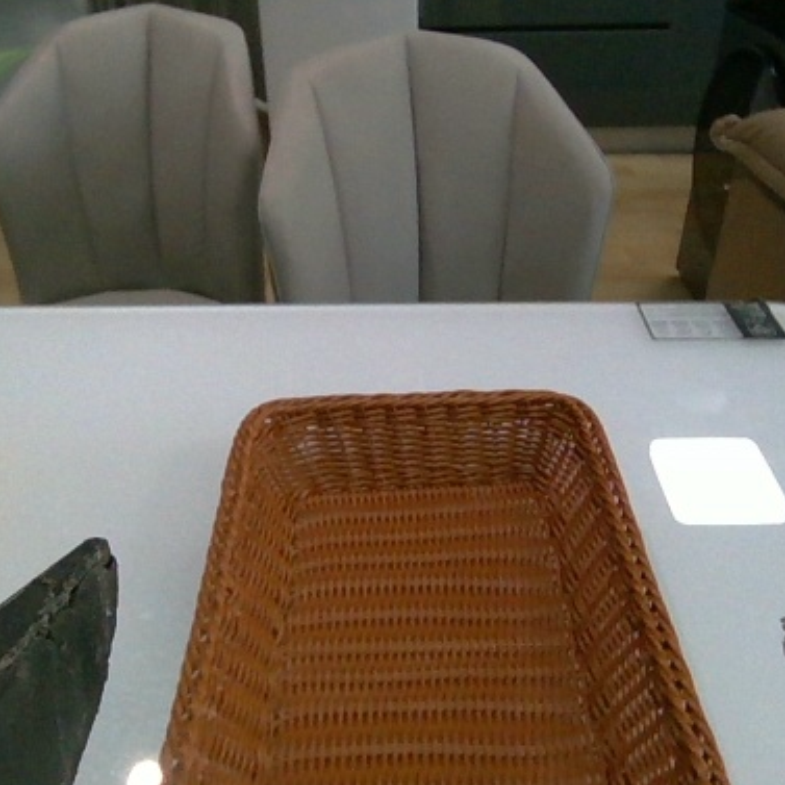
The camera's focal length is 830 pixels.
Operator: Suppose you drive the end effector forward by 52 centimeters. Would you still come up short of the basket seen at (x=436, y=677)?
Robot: No
